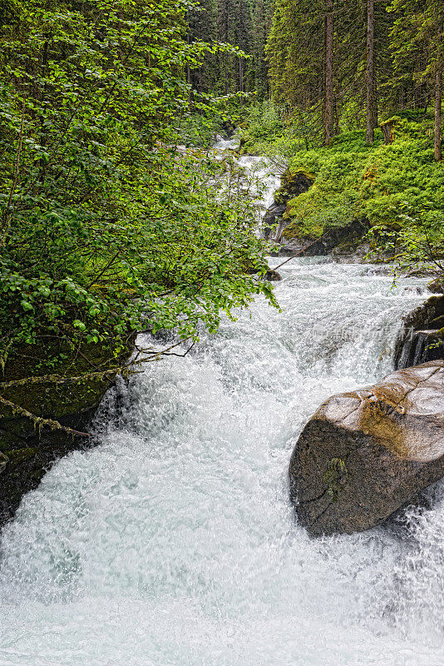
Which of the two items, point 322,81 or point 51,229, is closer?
point 51,229

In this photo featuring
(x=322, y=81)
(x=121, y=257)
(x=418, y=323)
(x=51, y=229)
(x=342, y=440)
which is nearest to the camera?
(x=51, y=229)

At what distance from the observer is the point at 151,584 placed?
406cm

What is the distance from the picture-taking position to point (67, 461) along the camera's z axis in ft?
16.9

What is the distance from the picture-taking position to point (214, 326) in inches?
163

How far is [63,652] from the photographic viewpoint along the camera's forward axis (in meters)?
3.25

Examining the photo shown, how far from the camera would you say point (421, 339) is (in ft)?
22.1

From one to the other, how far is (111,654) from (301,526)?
7.75ft

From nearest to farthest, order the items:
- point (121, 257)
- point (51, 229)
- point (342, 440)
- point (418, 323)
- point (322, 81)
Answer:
1. point (51, 229)
2. point (121, 257)
3. point (342, 440)
4. point (418, 323)
5. point (322, 81)

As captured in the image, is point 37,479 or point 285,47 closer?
point 37,479

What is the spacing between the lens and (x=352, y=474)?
4.26m

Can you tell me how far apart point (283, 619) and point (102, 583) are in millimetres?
1964

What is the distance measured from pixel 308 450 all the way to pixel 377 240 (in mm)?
11071

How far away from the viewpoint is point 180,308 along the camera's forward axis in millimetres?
3719

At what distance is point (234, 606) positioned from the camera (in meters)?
3.89

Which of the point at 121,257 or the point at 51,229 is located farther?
the point at 121,257

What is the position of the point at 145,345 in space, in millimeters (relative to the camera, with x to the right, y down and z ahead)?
(-1536, 260, 7480)

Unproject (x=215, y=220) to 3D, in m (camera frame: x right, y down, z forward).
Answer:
(-0.07, -1.35, 4.44)

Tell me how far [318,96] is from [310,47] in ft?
8.94

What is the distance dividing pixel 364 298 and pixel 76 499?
25.4 ft

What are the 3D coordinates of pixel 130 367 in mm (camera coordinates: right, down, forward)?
(-1585, 595, 6395)

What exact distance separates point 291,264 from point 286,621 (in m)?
12.9

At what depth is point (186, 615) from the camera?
12.4 feet
